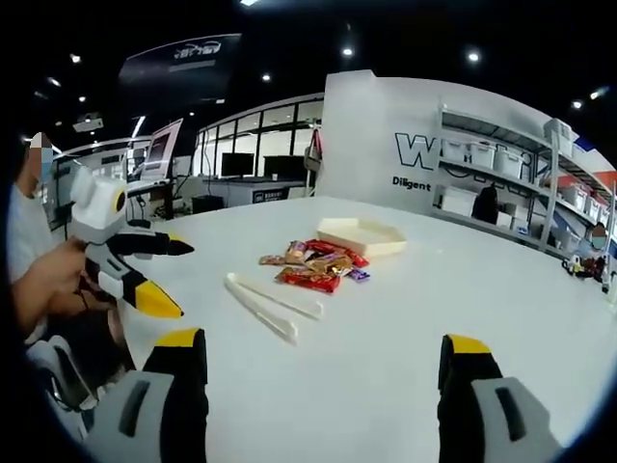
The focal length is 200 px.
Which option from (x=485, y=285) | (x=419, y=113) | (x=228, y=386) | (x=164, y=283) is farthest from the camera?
(x=419, y=113)

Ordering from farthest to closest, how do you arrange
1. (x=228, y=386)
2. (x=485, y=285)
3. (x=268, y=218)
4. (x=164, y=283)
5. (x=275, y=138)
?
(x=275, y=138) > (x=268, y=218) > (x=485, y=285) > (x=164, y=283) > (x=228, y=386)

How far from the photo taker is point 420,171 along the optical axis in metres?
2.318

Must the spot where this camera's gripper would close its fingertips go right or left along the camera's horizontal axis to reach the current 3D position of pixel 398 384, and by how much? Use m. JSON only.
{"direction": "right", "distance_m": 0.054}

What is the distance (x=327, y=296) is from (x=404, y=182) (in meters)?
2.626

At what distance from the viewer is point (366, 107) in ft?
7.567

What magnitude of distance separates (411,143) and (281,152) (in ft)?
7.810

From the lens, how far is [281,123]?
3436 mm

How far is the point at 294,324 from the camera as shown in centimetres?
20.2

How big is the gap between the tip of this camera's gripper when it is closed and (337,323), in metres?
0.088

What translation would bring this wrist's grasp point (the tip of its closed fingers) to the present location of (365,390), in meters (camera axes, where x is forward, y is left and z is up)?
(0.001, -0.025, -0.062)

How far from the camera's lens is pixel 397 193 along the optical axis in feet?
8.344

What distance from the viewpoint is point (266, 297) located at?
0.242 meters

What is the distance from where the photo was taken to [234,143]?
398.6cm

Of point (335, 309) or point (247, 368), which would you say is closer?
point (247, 368)

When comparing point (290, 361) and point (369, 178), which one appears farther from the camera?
point (369, 178)

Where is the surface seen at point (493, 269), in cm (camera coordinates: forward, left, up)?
(36.9, -43.2, -6.5)

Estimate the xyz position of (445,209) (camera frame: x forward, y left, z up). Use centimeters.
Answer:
(181.7, -131.1, 35.5)

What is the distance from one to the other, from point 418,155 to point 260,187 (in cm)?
204.3

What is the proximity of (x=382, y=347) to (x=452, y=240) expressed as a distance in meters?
0.570

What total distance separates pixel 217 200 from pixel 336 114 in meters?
2.005

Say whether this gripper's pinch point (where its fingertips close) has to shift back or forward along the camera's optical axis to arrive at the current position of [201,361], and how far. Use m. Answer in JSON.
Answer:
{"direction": "back", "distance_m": 0.057}

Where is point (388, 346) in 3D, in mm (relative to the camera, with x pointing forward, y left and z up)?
(176, -68, -103)

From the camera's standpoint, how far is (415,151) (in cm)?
227.3

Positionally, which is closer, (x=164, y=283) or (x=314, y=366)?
(x=314, y=366)

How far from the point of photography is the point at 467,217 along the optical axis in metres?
1.669

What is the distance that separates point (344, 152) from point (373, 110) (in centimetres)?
76.5
